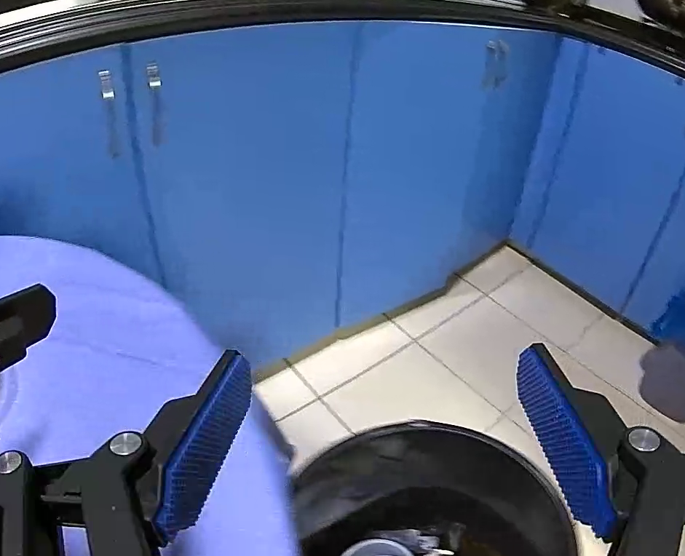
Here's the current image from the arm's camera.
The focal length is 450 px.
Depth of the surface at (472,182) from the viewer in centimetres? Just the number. 106.6
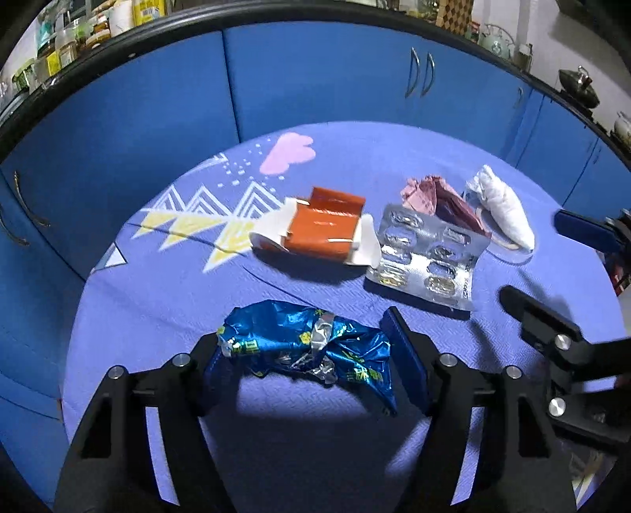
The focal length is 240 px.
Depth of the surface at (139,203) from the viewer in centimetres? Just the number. 28.1
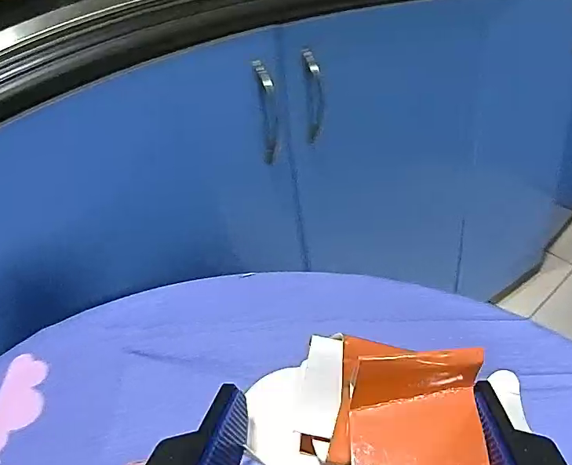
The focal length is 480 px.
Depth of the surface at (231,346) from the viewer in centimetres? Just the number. 30.8
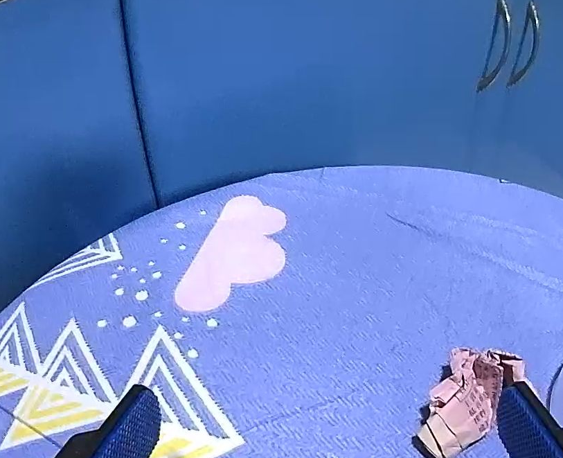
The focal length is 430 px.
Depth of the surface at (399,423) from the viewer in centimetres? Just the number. 15.5
